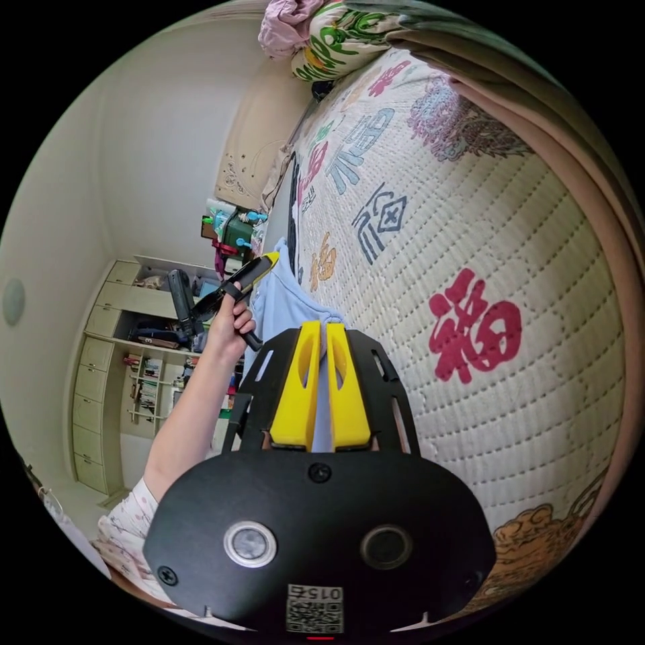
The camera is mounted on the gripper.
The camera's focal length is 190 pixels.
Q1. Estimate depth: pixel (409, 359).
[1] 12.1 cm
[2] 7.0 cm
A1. [1]

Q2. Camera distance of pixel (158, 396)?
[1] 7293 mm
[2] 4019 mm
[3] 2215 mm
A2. [3]

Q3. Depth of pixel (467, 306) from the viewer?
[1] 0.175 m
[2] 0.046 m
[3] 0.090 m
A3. [3]

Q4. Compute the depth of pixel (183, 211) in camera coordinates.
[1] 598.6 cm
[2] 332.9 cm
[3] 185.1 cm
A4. [3]

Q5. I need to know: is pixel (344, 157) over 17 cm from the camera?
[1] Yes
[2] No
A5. [1]

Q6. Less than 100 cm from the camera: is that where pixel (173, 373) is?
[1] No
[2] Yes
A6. [1]

